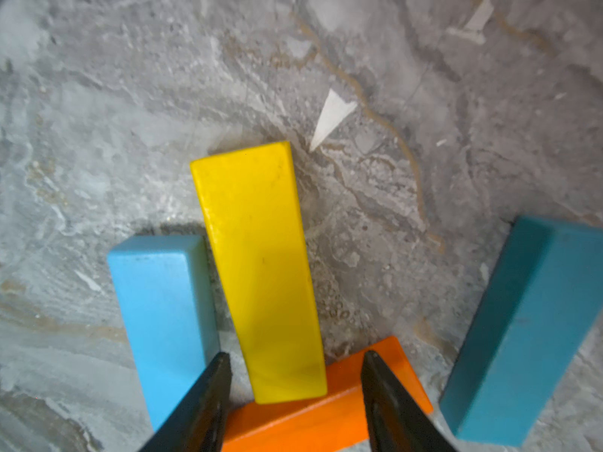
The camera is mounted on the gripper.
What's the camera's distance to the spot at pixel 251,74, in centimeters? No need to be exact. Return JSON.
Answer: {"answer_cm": 8}
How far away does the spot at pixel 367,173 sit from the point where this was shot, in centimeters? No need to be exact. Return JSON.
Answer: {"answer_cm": 9}
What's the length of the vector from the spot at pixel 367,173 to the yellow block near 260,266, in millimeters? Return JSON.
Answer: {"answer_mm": 47}
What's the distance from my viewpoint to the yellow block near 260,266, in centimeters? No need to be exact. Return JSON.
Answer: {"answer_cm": 8}
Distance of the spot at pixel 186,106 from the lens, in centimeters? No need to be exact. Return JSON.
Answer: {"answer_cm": 8}
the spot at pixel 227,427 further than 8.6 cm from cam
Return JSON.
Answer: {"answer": true}
